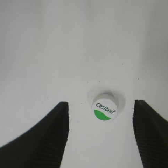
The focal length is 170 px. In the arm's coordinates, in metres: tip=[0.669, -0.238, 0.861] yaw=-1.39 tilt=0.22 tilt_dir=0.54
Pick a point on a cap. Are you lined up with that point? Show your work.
Cap: at (104, 110)
Going straight down, the gripper lands at: (103, 97)
Gap right in the picture ≈ 0.001 m
Gap up in the picture ≈ -0.011 m
Picture right, in the arm's axes = (cos(yaw), sin(yaw)) = (cos(-1.39), sin(-1.39)) = (0.180, -0.984)
Picture up, in the arm's axes = (-sin(yaw), cos(yaw)) = (0.984, 0.180)
Move = gap right * picture right + gap up * picture up = 0.001 * (0.180, -0.984) + (-0.011) * (0.984, 0.180) = (-0.011, -0.003) m
Goal = tip + move = (0.669, -0.238) + (-0.011, -0.003) = (0.658, -0.241) m
Distance to move = sqrt((-0.011)^2 + (-0.003)^2) = 0.011 m
Lined up (within 0.02 m)? 0.011 < 0.02, so yes
